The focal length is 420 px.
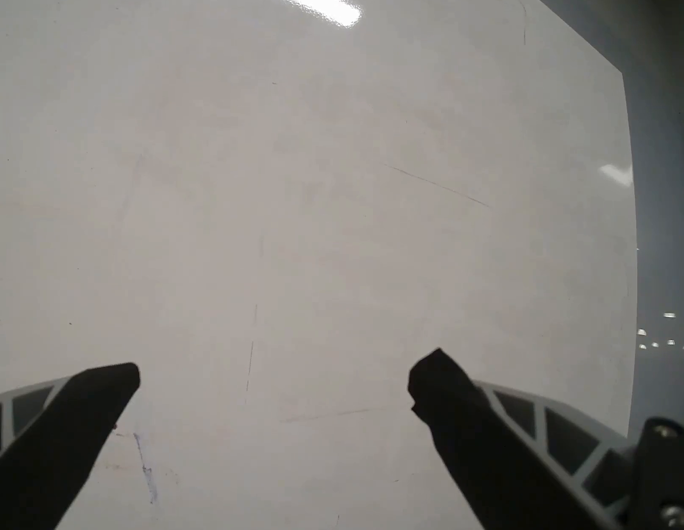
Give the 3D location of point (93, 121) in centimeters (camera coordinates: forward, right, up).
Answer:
(20.0, -13.2, 7.9)

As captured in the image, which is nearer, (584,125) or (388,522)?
(388,522)

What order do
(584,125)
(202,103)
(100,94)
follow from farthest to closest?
(584,125)
(202,103)
(100,94)

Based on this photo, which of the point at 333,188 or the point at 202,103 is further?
the point at 333,188

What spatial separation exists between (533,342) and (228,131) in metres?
0.310

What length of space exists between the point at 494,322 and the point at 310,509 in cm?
20.4

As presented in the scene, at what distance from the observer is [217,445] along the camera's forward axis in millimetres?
223

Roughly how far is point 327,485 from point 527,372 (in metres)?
0.208

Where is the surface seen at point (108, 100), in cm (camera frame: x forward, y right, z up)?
(20.4, -12.7, 9.2)

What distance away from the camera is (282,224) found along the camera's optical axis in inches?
10.06

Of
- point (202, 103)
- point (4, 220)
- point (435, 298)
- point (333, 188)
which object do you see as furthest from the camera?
point (435, 298)

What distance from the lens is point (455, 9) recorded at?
0.361m

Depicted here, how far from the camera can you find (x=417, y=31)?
333 mm

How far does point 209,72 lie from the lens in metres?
0.237

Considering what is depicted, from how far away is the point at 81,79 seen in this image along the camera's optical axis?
197 millimetres

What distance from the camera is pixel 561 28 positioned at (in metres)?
0.459

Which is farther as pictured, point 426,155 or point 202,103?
point 426,155

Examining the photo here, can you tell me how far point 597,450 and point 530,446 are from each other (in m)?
0.012

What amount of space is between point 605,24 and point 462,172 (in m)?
1.301

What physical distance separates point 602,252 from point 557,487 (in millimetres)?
456

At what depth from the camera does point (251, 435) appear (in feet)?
0.769

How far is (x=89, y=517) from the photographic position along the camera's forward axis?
183mm

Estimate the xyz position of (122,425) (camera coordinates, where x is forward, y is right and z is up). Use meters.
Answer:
(0.197, -0.112, -0.085)
